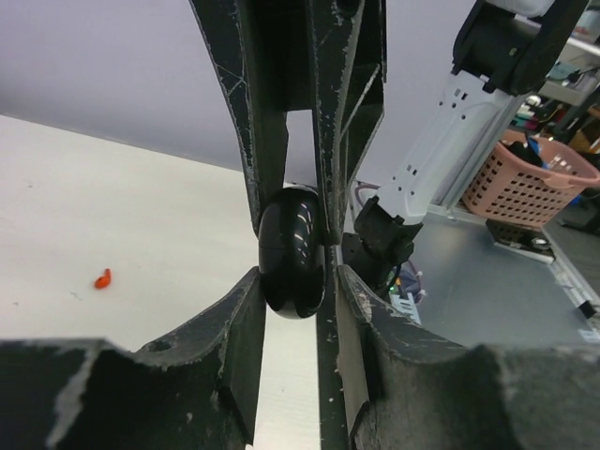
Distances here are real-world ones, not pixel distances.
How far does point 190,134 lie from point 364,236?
459 mm

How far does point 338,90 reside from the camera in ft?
0.401

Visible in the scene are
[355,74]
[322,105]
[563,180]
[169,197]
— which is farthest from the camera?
[563,180]

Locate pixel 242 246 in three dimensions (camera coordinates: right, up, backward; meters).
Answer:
(-0.102, -0.035, -0.590)

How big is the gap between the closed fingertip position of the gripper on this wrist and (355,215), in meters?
0.612

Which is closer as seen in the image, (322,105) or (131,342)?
(322,105)

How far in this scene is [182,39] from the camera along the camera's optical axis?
0.661 meters

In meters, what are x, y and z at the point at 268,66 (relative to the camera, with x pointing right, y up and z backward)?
(-0.014, 0.062, -0.142)

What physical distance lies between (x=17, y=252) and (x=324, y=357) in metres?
0.418

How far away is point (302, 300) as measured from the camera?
0.401ft

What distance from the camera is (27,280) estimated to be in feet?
1.438

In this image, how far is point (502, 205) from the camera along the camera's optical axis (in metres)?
0.849

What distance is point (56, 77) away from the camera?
69.9cm

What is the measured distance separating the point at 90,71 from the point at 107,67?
36 mm

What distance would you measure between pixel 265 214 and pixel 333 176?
0.027m

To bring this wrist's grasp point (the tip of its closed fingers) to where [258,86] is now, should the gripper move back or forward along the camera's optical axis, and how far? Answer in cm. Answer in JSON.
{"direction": "back", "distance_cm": 1.8}

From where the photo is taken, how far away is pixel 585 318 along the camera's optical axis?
0.700m

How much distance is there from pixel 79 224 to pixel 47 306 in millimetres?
144

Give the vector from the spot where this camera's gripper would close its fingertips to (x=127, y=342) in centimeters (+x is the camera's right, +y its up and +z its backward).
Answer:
(-20.2, -11.6, -26.6)

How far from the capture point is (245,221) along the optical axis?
63.8cm

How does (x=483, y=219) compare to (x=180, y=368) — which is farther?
(x=483, y=219)

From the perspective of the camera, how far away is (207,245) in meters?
0.570

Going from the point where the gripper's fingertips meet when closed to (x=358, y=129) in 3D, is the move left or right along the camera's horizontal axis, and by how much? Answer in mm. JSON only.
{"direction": "right", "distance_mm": 26}

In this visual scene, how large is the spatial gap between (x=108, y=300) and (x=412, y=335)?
1.514 ft

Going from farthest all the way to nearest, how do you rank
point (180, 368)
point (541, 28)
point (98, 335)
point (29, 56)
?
point (29, 56) → point (98, 335) → point (541, 28) → point (180, 368)

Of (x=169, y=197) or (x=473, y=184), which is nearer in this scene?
(x=169, y=197)

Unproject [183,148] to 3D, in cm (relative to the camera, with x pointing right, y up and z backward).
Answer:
(-26.8, 16.5, -79.8)
